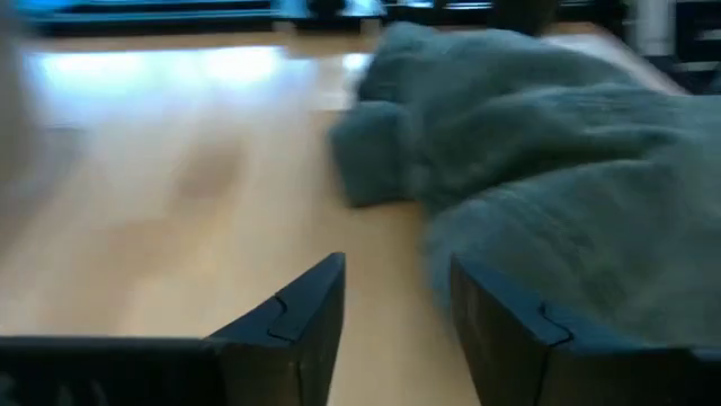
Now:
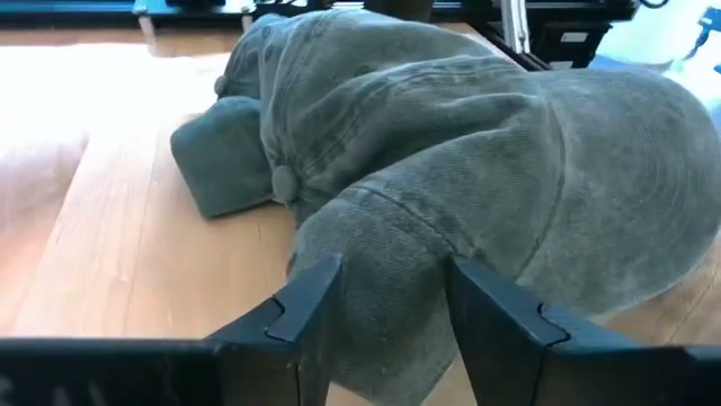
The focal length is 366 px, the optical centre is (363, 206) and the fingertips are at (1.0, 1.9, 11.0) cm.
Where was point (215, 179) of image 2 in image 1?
[362, 174]
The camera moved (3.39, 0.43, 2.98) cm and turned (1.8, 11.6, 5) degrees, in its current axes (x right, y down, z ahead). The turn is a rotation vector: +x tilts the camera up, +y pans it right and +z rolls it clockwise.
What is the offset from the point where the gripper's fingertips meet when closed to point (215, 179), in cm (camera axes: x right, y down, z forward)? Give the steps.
In image 1: (362, 174)
Lens distortion: small
Without the rotation = (362, 174) rotated by (-1.8, -11.6, -5) degrees = (285, 189)
Disparity in x = 285 - 215 = 70 px
Pixels from centre = 285 - 363 = -78 px
Depth = (focal length * move right - pixels from centre * move ahead) / disparity = (366 * 3.39 - (-78) * 2.98) / 70 = (1240.74 - (-232.44)) / 70 = 1473.18 / 70 = 21.0 cm
Right of the camera = (x - centre x) * depth / focal length = (215 - 363) * 21.0 / 366 = -8.5 cm
Down from the camera = (y - centre y) * depth / focal length = (179 - 206) * 21.0 / 366 = -1.5 cm
From the fingertips = (right, down, depth) - fingertips = (-8.5, -1.5, 21.0) - (1.0, 1.9, 11.0) = (-9.5, -3.4, 10.0) cm
Between the fingers? no
